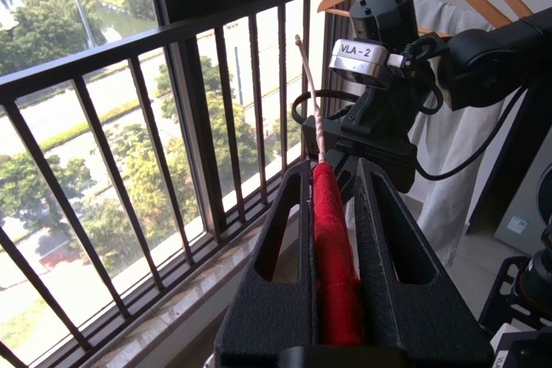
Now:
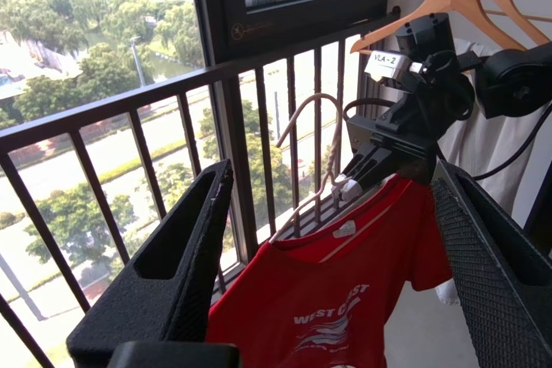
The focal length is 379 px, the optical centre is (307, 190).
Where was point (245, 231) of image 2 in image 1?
[210, 198]
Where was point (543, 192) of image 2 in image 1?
[501, 150]
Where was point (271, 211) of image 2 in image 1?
[237, 174]
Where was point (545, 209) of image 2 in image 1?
[502, 166]
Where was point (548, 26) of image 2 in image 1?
out of view
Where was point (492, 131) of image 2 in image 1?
hidden
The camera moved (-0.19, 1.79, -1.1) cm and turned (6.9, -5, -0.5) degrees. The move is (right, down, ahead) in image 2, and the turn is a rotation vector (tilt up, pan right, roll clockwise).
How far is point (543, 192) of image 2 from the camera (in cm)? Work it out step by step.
In image 1: (501, 150)
Lens distortion: small
Corrected for the turn = (501, 150) rotated by (-6.9, 5, 0.5) degrees = (544, 197)
Parallax in y = 197 - 192 = 5 px, too small to triangulate
Depth: about 149.3 cm
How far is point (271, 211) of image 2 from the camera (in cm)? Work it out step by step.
In image 1: (237, 174)
Lens distortion: small
Corrected for the turn = (237, 174) rotated by (-6.9, 5, 0.5) degrees = (271, 219)
Parallax in y = 219 - 211 = 8 px, too small to triangulate
Depth: about 138.5 cm
